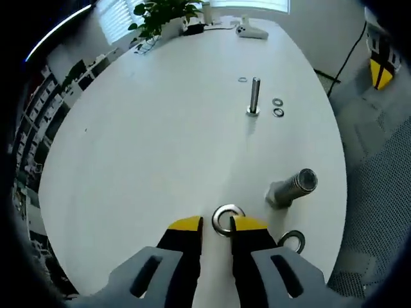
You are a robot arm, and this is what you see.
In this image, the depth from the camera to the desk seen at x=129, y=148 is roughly 19.6cm.
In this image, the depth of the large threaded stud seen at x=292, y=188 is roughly 8.7cm.
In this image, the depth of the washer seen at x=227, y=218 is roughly 13.5cm.
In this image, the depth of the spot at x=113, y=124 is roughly 23.6cm.
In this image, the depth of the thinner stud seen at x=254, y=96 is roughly 16.1cm.
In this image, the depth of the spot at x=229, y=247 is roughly 12.1cm.
